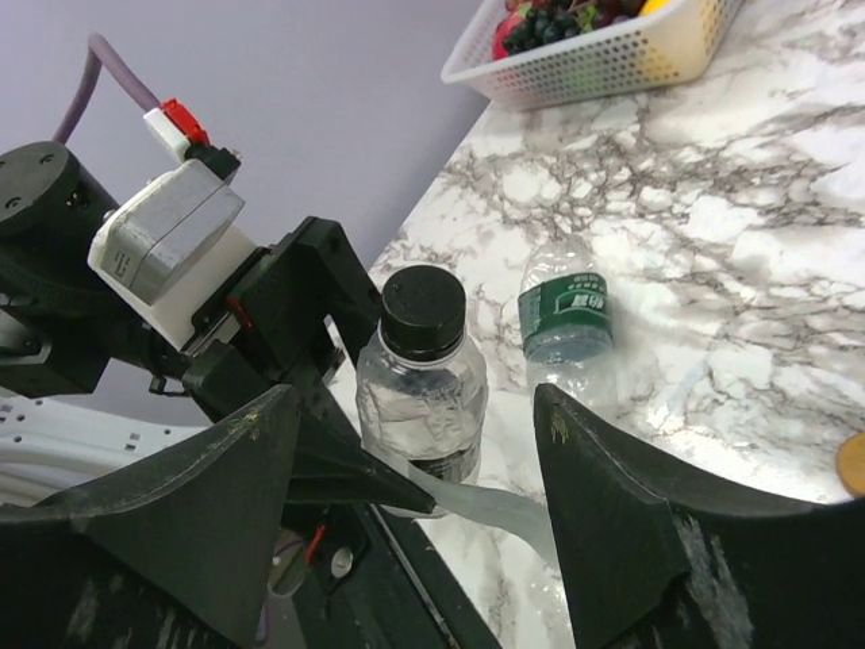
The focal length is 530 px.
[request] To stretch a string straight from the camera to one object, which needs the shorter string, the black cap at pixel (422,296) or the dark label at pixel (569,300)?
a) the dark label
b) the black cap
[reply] b) the black cap
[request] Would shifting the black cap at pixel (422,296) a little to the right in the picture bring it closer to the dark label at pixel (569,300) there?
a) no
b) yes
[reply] b) yes
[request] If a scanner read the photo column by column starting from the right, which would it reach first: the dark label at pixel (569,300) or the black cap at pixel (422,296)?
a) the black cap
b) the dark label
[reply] b) the dark label
